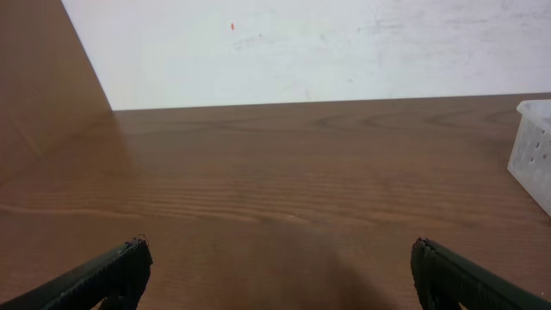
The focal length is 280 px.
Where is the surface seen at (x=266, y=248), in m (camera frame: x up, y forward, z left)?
(-0.100, 0.301, 0.012)

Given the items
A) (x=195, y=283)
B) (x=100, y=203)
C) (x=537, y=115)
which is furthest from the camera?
(x=100, y=203)

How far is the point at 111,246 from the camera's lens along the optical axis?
32.7 cm

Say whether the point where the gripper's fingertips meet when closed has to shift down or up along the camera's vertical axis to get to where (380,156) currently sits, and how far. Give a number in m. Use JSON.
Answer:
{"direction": "up", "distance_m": 0.032}

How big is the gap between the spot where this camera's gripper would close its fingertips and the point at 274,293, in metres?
0.187

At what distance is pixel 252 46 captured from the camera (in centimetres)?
56.1

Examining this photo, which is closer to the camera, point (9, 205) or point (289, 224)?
point (289, 224)

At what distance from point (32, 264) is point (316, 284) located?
32.4cm

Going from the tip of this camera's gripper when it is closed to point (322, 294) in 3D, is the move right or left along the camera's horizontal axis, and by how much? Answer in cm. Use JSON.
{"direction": "right", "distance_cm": 4.1}

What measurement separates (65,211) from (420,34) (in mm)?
641

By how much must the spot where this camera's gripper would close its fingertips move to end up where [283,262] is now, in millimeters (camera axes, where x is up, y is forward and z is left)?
(-75, 188, -7)

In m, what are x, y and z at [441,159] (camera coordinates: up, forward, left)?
(-0.006, 0.394, -0.232)

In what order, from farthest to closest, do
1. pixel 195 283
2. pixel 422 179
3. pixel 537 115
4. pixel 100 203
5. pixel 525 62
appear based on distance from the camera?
pixel 525 62 → pixel 100 203 → pixel 422 179 → pixel 537 115 → pixel 195 283

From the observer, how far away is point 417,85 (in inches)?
21.61

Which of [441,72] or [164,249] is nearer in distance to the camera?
[164,249]

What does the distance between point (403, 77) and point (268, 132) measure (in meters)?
0.287

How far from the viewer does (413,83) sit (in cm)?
54.8

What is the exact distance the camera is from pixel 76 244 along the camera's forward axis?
338 mm

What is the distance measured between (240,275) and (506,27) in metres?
0.577

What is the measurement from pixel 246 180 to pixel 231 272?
0.151m

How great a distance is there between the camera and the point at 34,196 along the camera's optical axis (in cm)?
43.4

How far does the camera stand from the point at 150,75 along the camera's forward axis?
2.091 ft

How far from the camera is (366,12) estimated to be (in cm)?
49.3

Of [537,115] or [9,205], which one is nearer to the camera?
[537,115]

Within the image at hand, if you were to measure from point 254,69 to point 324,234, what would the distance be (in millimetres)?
400

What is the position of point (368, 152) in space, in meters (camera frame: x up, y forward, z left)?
(0.004, 0.429, -0.139)

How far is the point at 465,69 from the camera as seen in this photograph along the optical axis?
518 mm
